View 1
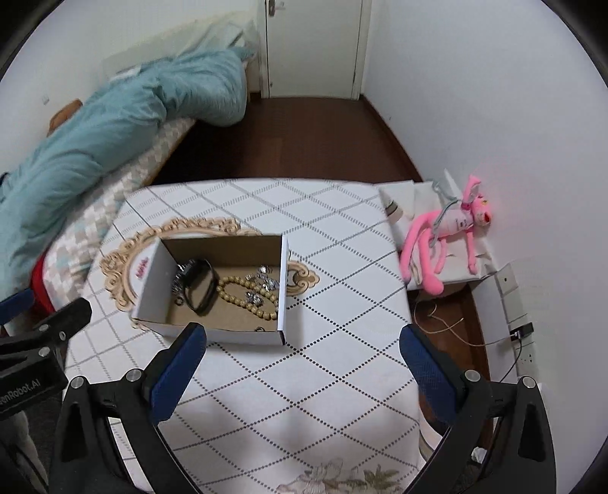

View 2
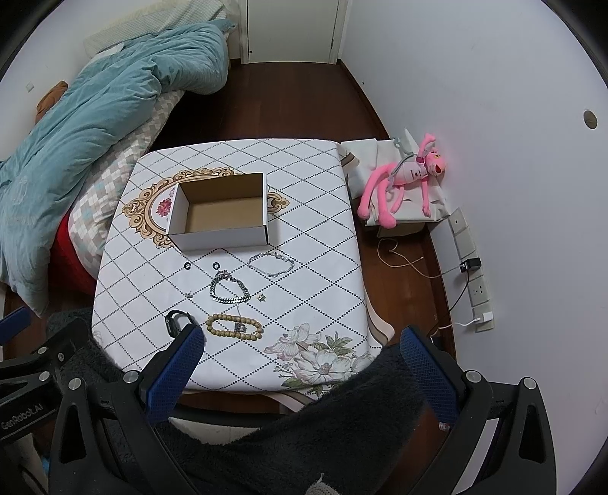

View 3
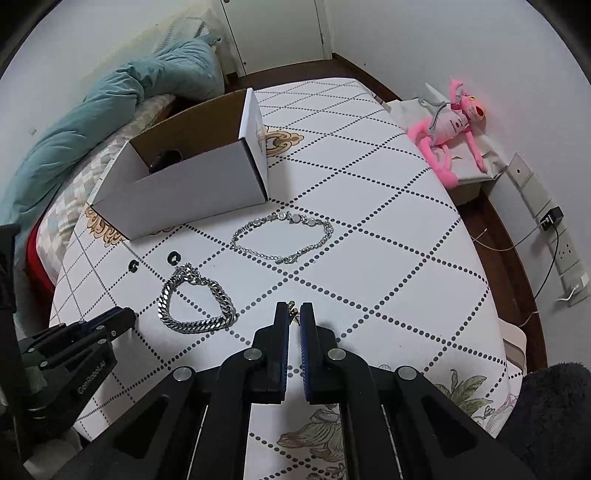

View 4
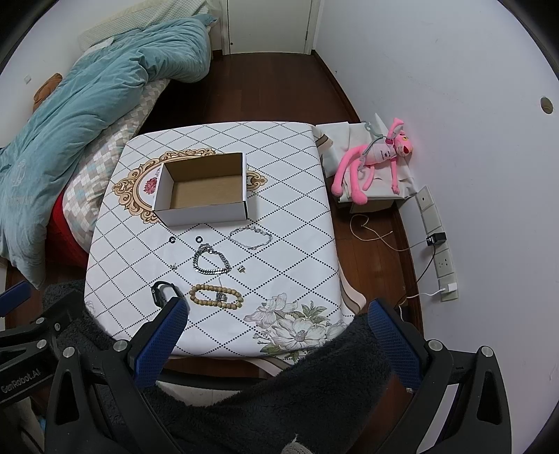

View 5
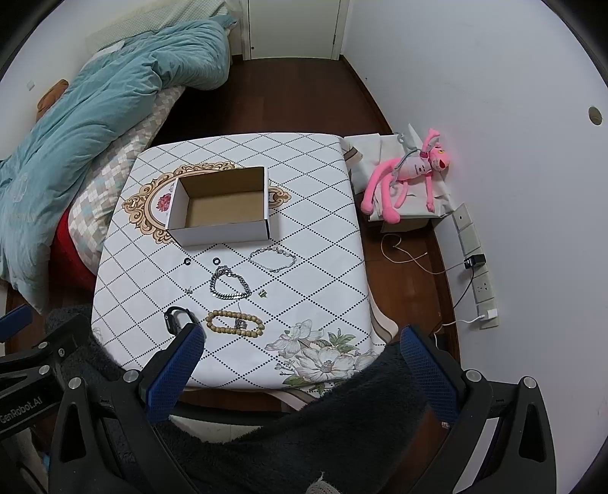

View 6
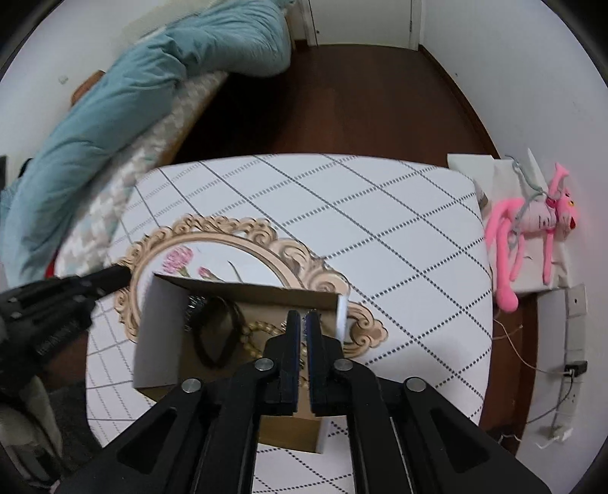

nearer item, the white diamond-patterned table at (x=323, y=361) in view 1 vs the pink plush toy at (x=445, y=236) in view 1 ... The white diamond-patterned table.
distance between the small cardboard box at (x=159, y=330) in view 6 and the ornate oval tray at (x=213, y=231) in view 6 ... 13.8 centimeters.
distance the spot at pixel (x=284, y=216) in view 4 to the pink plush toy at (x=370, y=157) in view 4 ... 59.3 centimeters.
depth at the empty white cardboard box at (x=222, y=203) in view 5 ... 45.0 centimeters.
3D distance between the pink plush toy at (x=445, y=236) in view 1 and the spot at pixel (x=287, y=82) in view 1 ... 194.9 centimeters.
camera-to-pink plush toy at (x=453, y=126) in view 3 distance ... 49.1 centimeters.
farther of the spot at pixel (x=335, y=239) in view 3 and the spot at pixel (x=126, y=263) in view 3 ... The spot at pixel (x=126, y=263) in view 3.
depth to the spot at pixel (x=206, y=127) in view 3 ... 23.4 centimeters.
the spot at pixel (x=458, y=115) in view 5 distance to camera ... 58.0 centimeters.
